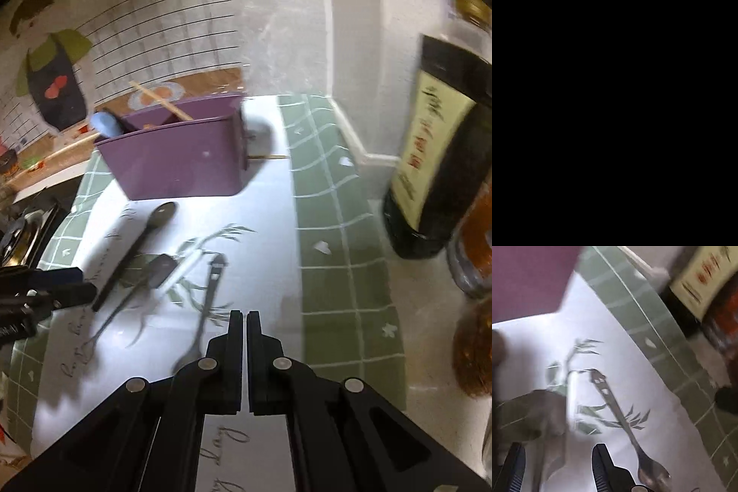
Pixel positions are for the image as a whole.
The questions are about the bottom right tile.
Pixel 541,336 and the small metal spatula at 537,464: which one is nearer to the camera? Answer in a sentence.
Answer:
That would be the small metal spatula at 537,464.
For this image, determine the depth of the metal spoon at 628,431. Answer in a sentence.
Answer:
The metal spoon at 628,431 sits about 202 millimeters away.
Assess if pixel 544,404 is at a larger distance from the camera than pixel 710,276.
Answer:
nope
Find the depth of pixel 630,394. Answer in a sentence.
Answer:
It's 228 millimeters away.
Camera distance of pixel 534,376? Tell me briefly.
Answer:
Depth: 190 millimeters.
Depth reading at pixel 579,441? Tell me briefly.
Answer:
About 175 millimeters.
